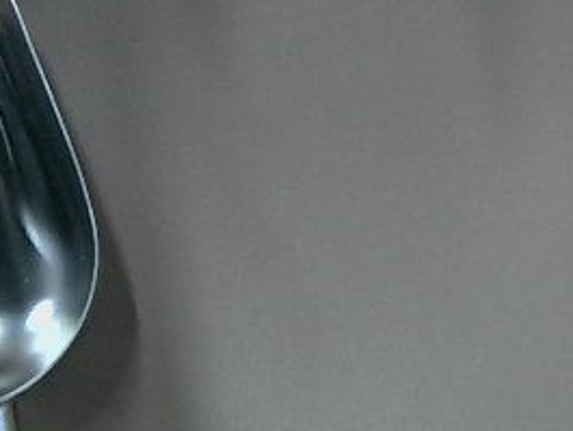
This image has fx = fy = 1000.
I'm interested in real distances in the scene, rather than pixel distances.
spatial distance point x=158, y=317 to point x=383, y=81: 11.9 cm.
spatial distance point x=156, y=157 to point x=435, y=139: 10.2 cm.
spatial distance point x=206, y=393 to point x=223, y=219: 6.4 cm.
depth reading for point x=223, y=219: 36.7 cm.
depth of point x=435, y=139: 36.0 cm.
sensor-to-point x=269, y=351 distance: 36.9 cm.
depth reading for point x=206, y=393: 37.2 cm.
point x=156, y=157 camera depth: 36.7 cm.
